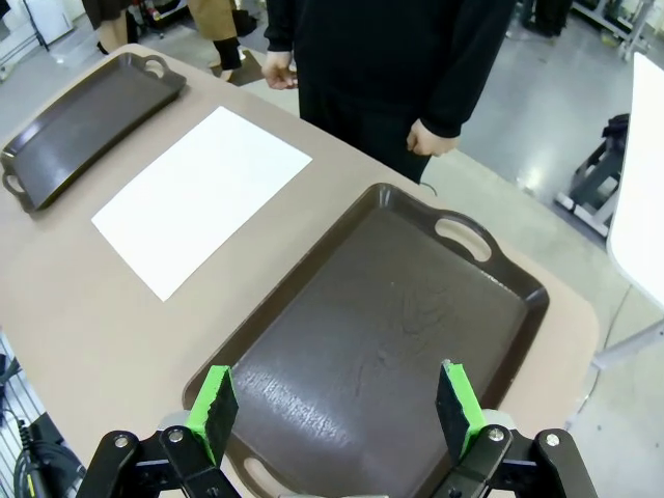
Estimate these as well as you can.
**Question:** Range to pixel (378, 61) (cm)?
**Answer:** Roughly 60.0 cm from the viewpoint.

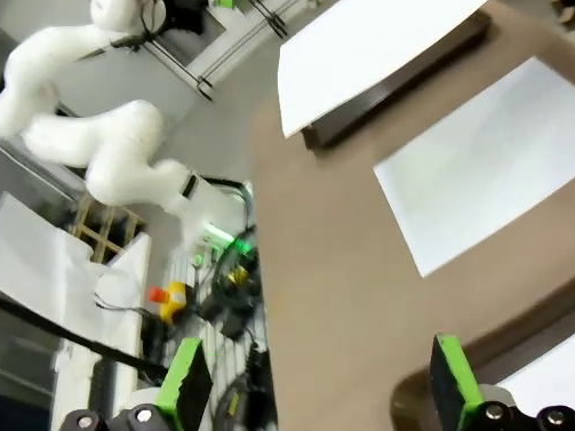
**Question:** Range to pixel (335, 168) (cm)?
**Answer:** Roughly 67.3 cm from the viewpoint.

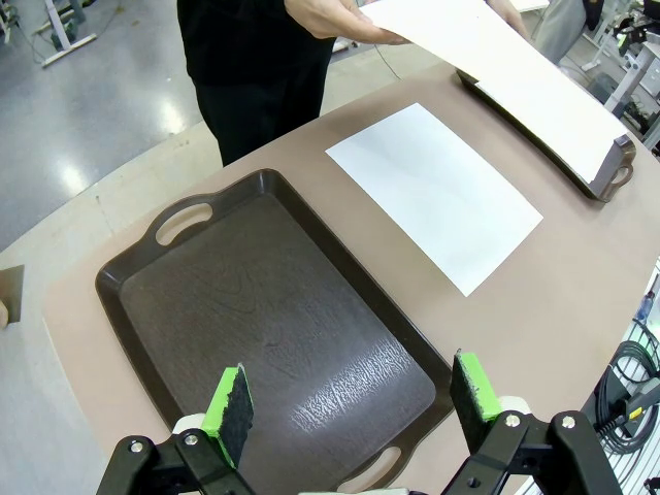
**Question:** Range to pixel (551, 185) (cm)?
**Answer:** Roughly 55.4 cm from the viewpoint.

